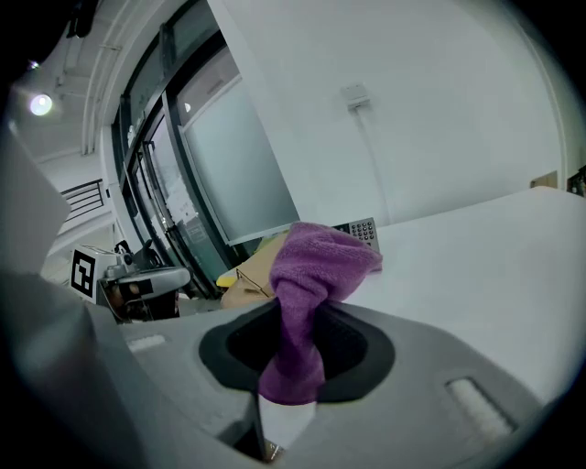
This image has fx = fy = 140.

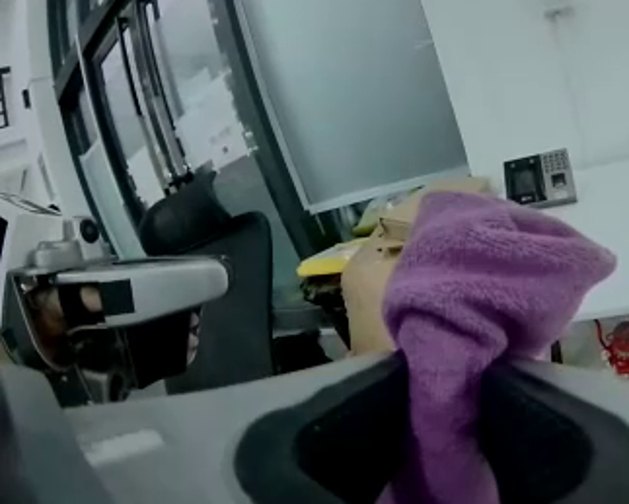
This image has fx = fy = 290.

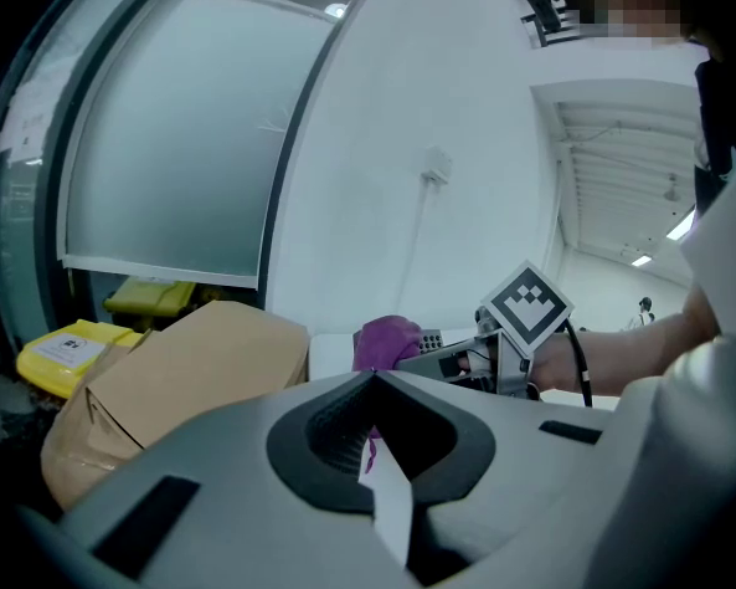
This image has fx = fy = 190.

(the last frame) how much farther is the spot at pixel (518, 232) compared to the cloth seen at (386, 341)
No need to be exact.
About 26in.
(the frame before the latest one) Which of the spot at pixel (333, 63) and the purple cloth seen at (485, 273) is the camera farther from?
The spot at pixel (333, 63).
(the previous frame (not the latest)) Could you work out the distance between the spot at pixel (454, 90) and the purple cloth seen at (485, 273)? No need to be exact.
About 32in.
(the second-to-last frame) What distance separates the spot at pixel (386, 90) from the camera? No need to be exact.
About 44in.
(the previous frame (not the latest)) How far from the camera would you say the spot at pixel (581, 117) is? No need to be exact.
About 20in.
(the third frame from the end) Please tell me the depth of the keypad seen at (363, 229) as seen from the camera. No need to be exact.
About 13in.
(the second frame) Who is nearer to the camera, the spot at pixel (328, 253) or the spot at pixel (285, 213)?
The spot at pixel (328, 253).
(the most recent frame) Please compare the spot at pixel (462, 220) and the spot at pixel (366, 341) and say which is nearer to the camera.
The spot at pixel (366, 341).
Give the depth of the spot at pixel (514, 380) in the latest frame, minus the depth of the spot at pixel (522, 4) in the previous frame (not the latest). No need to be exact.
-14in.
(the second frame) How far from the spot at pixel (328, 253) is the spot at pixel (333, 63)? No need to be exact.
About 33in.
